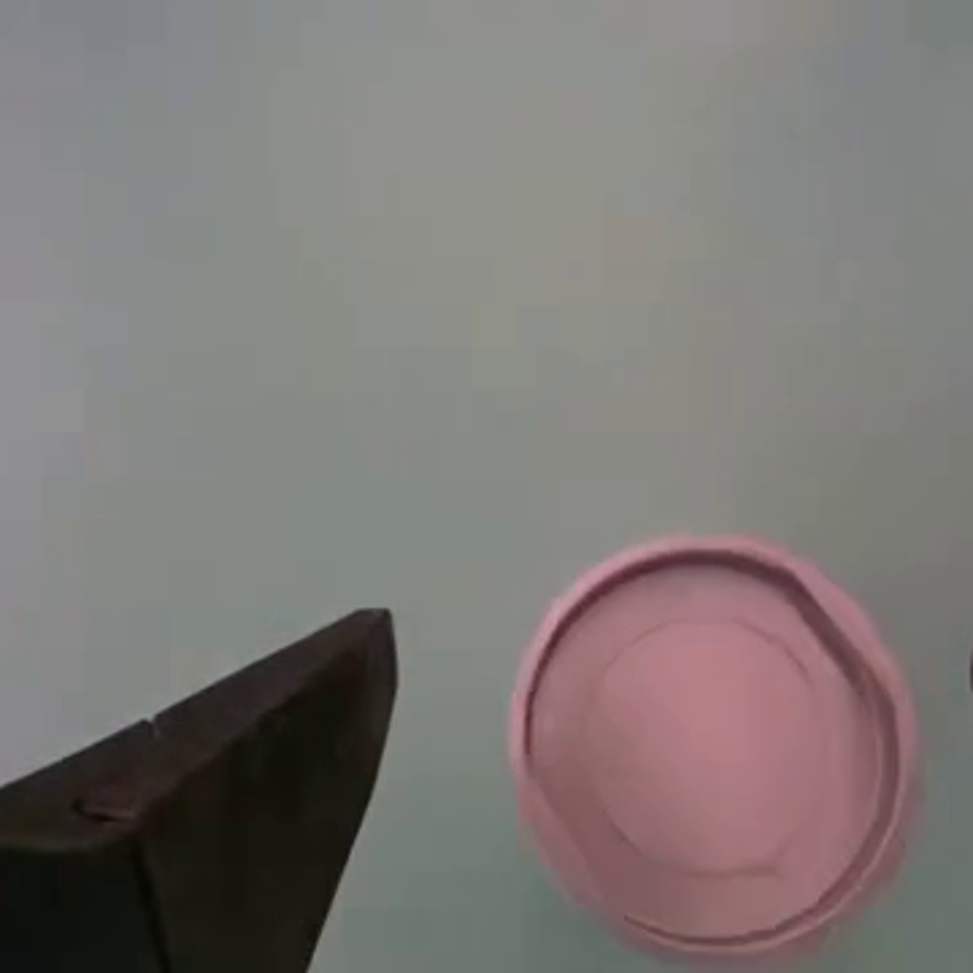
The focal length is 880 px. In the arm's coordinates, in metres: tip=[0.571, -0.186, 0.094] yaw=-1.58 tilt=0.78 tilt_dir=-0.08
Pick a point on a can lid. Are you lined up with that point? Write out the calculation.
Can lid: at (714, 712)
Going straight down, the gripper lands at: (663, 696)
Offset right in the picture ≈ 0.008 m
Offset up in the picture ≈ -0.002 m
Picture right, in the arm's axes = (cos(yaw), sin(yaw)) = (cos(-1.58), sin(-1.58)) = (-0.009, -1.000)
Picture up, in the arm's axes = (-sin(yaw), cos(yaw)) = (1.000, -0.009)
Move = offset right · picture right + offset up · picture up = 0.008 · (-0.009, -1.000) + (-0.002) · (1.000, -0.009) = (-0.002, -0.008) m
Target = tip + move = (0.571, -0.186) + (-0.002, -0.008) = (0.569, -0.194) m
Length of the move = √((-0.002)² + (-0.008)²) = 0.008 m
Lined up (within 0.02 m)? 0.008 < 0.02, so yes
